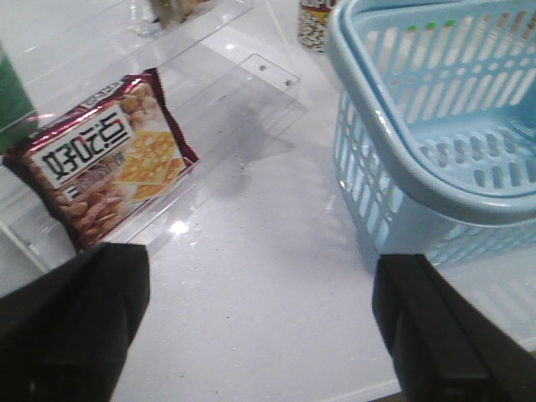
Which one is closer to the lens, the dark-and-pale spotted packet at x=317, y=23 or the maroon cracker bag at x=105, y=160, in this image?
The maroon cracker bag

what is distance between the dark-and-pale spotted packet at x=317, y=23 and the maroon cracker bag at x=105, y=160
About 346 mm

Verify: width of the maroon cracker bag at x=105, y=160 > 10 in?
No

